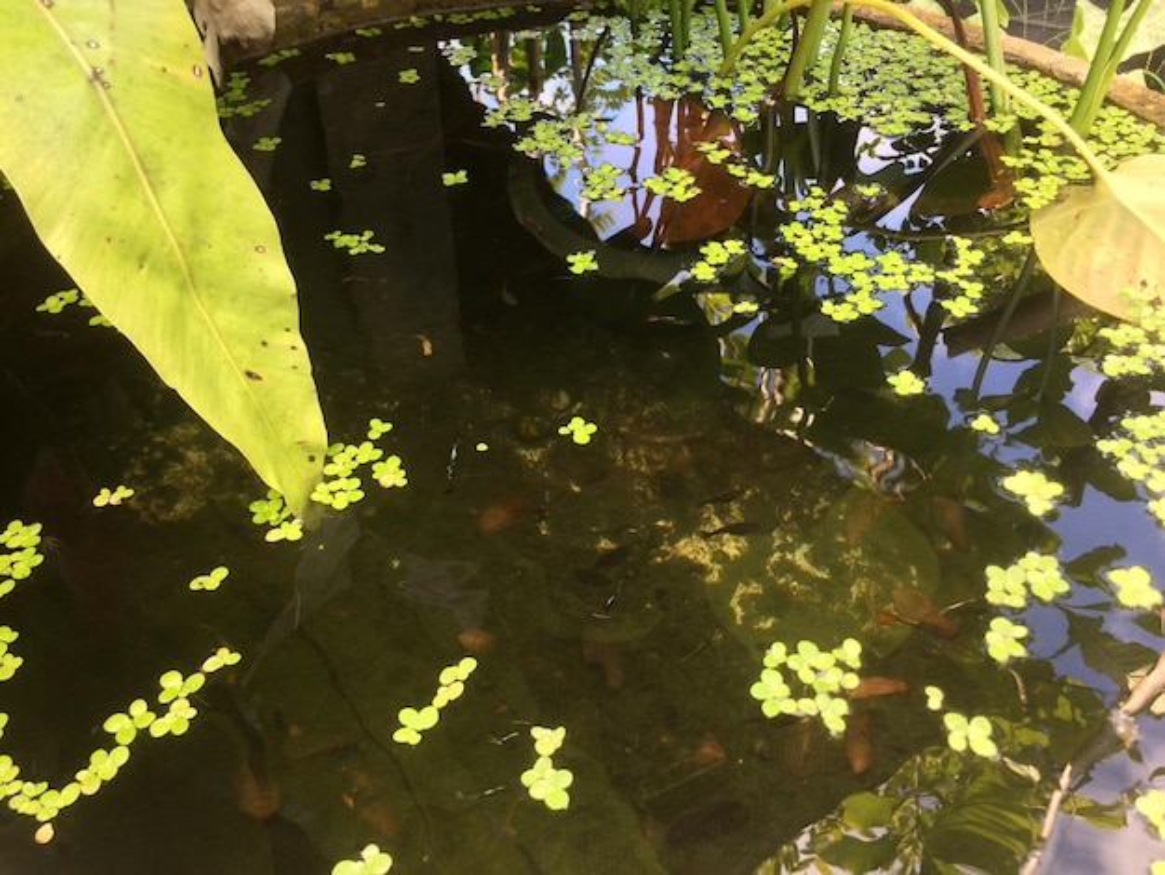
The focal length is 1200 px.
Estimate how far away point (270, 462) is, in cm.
35.8
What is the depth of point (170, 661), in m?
0.44
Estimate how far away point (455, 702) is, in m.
0.43
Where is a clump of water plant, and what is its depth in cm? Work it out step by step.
Pixel: (810, 682)
Edge pixels: (749, 691), (857, 676)
Size in pixels = √((857 − 749)² + (691 − 676)²) = 109 px
Actual size ≈ 3.9 cm
Distance = focal length × actual size ÷ size in pixels = 1200 × 3.9 ÷ 109 = 42.9 cm
